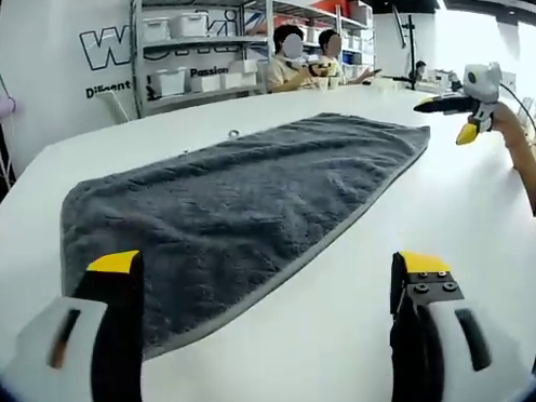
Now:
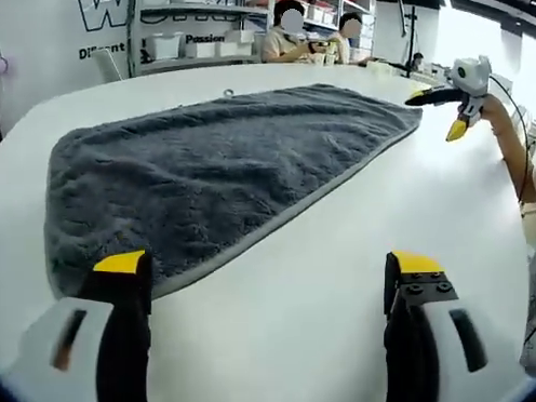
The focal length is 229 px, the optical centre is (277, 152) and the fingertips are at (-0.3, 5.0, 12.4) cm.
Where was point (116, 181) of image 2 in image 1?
[125, 238]
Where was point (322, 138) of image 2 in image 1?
[327, 179]
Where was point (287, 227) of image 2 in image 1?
[292, 282]
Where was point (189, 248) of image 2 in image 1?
[196, 307]
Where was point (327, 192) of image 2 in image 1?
[333, 240]
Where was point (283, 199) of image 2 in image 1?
[287, 253]
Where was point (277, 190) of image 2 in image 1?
[281, 245]
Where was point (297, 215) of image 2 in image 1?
[302, 268]
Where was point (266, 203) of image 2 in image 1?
[269, 260]
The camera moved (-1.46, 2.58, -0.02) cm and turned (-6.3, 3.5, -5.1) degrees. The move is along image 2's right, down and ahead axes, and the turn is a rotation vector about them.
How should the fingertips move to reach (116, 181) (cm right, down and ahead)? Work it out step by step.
Match in image 1: (125, 238)
Lens distortion: too large to triangulate
Estimated depth: about 18.0 cm
Right of the camera: about -15.7 cm
Down from the camera: about 2.8 cm
From the fingertips = (right, down, depth) - fingertips = (-15.7, 2.8, 18.0) - (-0.3, 5.0, 12.4) = (-15.4, -2.2, 5.6) cm
Between the fingers? no
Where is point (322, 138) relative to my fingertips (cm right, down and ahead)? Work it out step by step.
Match in image 1: (327, 179)
Lens distortion: small
With the camera's turn undone = (327, 179) rotated by (6.3, -3.5, 5.1) degrees = (311, 157)
Disparity in y = 157 - 138 = 19 px
Pixels from centre = 157 - 152 = 5 px
Depth = (focal length * move down - pixels from centre * move ahead) / disparity = (229 * 2.58 - 5 * (-0.02)) / 19 = (590.82 - (-0.1)) / 19 = 590.92 / 19 = 31.1 cm
Right of the camera = (x - centre x) * depth / focal length = (322 - 277) * 31.1 / 229 = 6.1 cm
Down from the camera = (y - centre y) * depth / focal length = (138 - 152) * 31.1 / 229 = -1.9 cm
From the fingertips = (right, down, depth) - fingertips = (6.1, -1.9, 31.1) - (-0.3, 5.0, 12.4) = (6.4, -6.9, 18.7) cm
Between the fingers? no
